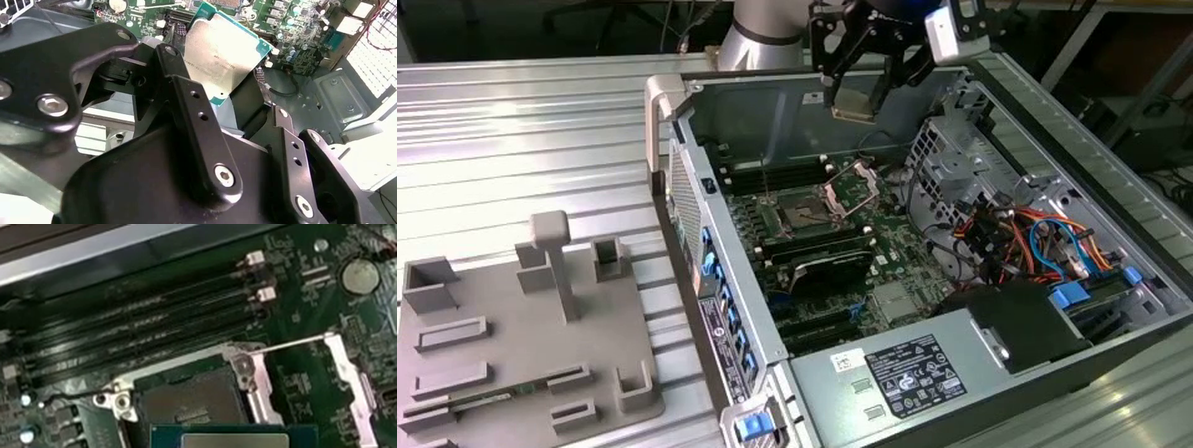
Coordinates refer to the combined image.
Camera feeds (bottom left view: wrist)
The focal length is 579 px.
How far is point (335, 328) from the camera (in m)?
0.325
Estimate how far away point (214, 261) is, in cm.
33.0
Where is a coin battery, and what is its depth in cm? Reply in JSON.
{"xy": [359, 278], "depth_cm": 32.1}
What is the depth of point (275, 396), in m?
0.323
